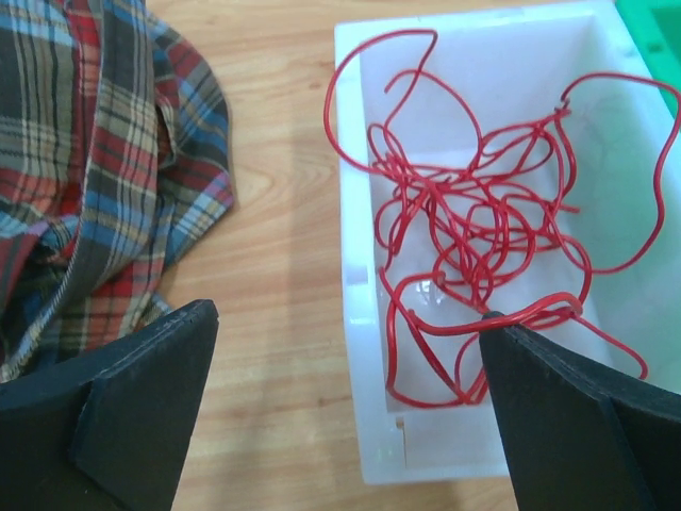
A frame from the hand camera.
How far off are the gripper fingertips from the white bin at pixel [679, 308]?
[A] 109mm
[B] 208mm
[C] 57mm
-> A
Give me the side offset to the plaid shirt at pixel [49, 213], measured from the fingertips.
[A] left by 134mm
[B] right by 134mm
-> A
